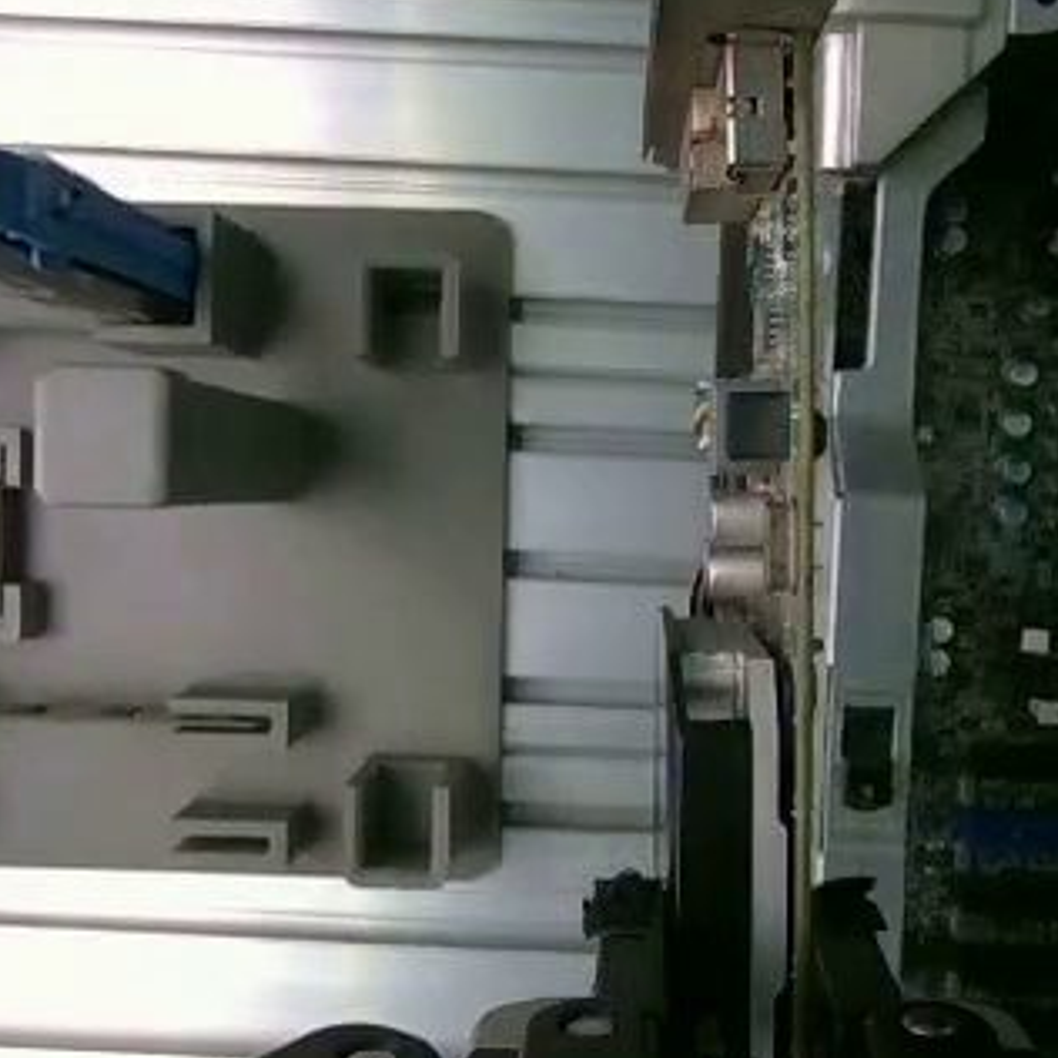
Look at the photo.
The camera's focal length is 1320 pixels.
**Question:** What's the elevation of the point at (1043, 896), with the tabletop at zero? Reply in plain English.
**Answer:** Relative to the tabletop, the height of the point at (1043, 896) is 0.8 inches.

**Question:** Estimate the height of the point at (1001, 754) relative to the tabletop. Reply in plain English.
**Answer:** The point at (1001, 754) is 0.8 inches above the tabletop.

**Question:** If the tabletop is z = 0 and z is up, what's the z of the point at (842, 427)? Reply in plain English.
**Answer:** Measured up from the tabletop, the point at (842, 427) is at 6.2 inches.

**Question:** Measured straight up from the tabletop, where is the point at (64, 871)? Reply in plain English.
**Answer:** Measured up from the tabletop, the point at (64, 871) is at 0.0 inches.

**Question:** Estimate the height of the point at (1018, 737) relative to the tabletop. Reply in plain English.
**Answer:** Measured up from the tabletop, the point at (1018, 737) is at 0.8 inches.

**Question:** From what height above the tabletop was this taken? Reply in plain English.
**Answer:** The camera is 16.4 inches above the tabletop.

